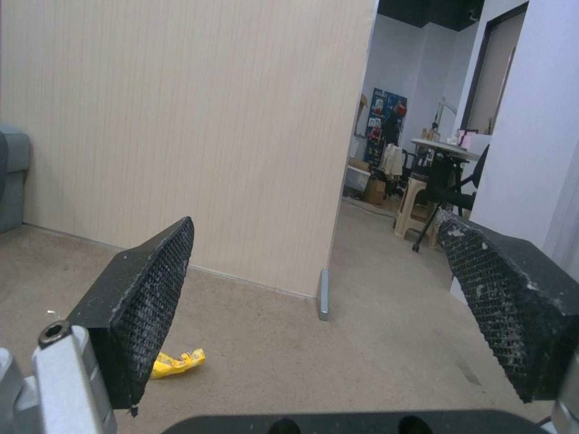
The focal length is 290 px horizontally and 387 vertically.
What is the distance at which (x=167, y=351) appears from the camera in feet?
2.600

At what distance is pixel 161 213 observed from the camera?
1164 millimetres

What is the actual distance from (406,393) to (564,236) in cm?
99.7

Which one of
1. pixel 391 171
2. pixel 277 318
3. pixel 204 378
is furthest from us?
pixel 391 171

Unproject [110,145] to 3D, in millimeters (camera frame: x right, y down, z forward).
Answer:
(-665, -202, 1082)

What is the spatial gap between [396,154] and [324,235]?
323.5cm

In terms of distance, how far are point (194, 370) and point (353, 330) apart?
2.111ft

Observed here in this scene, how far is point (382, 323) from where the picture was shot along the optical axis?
1.270 meters

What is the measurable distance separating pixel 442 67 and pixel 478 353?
5205 millimetres

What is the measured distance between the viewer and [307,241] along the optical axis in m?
1.176

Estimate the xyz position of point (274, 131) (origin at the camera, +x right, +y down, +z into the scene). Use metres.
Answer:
(-0.053, -0.232, 1.044)

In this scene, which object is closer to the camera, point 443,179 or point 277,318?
point 277,318

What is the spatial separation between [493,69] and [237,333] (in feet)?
14.620

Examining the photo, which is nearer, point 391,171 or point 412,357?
point 412,357

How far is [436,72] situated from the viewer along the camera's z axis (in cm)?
540.1

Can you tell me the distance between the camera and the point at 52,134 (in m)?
1.075

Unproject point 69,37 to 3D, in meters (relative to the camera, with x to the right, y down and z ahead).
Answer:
(-0.734, -0.453, 0.969)

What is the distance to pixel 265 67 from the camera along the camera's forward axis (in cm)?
98.0

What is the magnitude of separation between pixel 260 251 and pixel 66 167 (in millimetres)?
777

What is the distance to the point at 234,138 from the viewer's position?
105.8 centimetres

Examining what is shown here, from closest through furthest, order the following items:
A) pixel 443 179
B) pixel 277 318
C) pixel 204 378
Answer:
pixel 204 378 < pixel 277 318 < pixel 443 179

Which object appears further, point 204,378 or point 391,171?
point 391,171

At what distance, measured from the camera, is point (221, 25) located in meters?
0.936
